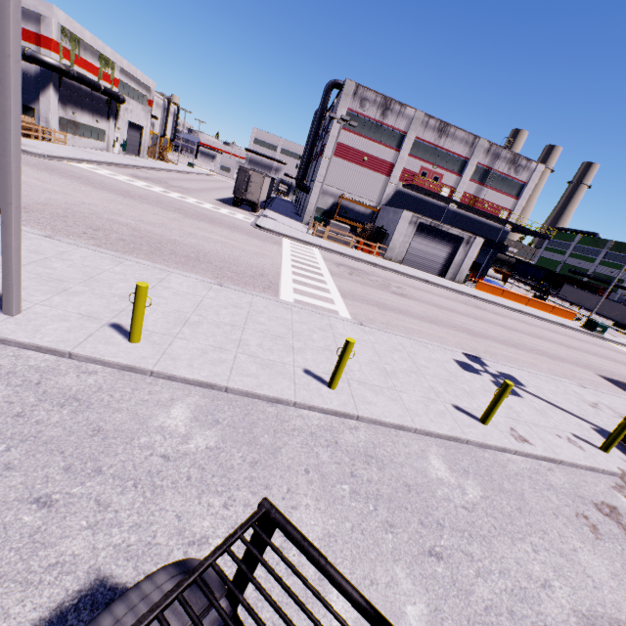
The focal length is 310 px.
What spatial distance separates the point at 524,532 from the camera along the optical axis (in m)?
5.01

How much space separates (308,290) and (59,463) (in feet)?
35.8

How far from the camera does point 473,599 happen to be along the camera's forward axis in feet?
12.4

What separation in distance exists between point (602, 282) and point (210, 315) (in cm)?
8655

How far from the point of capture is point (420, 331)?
44.8 ft

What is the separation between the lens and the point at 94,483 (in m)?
3.59

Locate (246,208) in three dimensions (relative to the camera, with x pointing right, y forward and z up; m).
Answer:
(-7.32, 34.69, 11.54)

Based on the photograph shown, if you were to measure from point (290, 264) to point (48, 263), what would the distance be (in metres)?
10.9

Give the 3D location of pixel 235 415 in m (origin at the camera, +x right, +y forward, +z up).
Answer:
(-1.31, 5.29, -1.73)

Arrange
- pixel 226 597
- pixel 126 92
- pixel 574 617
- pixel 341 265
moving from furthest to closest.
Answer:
1. pixel 126 92
2. pixel 341 265
3. pixel 574 617
4. pixel 226 597

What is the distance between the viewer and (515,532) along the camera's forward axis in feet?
16.2

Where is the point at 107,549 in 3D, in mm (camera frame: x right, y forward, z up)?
(-2027, 3082, -2326)

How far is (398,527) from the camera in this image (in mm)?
4348

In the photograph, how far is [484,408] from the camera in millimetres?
8234

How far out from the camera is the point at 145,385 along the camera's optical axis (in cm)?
524

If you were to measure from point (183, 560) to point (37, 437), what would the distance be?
3014mm

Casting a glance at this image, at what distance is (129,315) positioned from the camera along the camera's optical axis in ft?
22.2

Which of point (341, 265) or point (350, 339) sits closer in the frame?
point (350, 339)

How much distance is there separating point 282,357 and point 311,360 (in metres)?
0.76

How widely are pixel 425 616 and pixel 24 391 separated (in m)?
5.82

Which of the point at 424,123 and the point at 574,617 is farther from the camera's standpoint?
the point at 424,123

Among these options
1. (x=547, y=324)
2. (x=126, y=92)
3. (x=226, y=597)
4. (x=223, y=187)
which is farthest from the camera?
(x=223, y=187)

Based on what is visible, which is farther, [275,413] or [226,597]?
[275,413]
